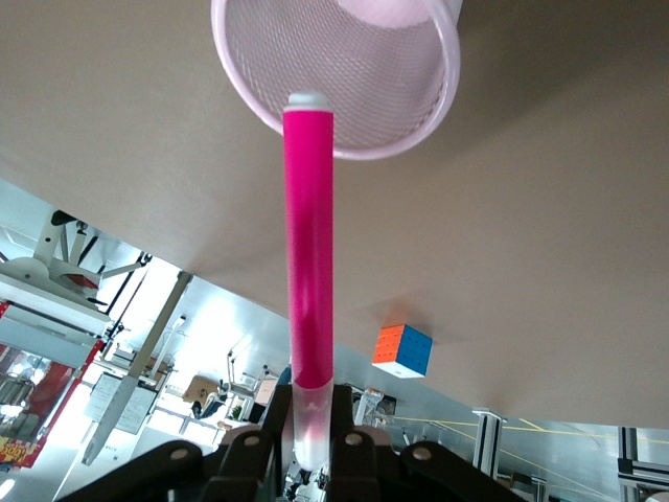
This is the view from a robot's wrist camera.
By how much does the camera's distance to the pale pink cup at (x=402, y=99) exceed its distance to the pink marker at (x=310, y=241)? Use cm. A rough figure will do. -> 6cm.
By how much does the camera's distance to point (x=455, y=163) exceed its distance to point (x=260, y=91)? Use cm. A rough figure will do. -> 13cm.
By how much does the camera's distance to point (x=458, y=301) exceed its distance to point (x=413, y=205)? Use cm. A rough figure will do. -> 13cm.
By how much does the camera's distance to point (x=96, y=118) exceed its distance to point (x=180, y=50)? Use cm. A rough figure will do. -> 10cm.
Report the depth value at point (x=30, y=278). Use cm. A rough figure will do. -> 149cm.
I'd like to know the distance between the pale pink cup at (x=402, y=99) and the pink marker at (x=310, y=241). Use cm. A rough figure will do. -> 9cm.
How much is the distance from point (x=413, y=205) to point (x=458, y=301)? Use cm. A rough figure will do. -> 18cm.
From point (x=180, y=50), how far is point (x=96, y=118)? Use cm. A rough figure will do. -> 15cm.
